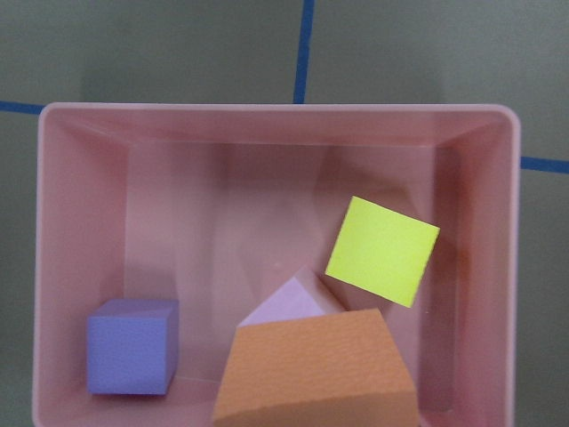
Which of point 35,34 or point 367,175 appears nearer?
point 367,175

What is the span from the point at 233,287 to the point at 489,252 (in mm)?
205

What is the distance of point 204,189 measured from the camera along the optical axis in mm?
365

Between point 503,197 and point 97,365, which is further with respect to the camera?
point 97,365

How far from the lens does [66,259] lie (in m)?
0.305

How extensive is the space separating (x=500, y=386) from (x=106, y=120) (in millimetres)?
324

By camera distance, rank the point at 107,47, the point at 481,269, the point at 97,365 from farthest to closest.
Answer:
the point at 107,47, the point at 97,365, the point at 481,269

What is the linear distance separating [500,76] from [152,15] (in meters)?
0.307

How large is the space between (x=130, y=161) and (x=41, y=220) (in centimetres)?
10.9

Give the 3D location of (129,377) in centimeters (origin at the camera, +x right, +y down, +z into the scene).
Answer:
(-11.8, 12.6, 31.2)

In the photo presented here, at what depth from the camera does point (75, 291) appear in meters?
0.315

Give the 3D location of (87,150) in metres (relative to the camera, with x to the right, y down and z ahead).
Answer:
(-0.154, -0.048, 0.320)

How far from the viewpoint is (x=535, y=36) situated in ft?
1.044

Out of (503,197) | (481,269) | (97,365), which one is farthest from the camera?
(97,365)

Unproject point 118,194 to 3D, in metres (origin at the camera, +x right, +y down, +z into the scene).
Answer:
(-0.147, -0.016, 0.363)

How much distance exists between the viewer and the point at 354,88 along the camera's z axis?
34.5 cm

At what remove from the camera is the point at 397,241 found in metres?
0.275

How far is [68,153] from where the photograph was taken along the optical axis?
0.302 meters

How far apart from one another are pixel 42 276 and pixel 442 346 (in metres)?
0.304

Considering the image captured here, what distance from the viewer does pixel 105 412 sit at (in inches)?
12.13

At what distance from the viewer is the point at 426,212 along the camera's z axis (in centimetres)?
33.0

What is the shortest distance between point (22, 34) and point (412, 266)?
42.7 cm

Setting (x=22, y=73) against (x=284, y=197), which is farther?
(x=22, y=73)
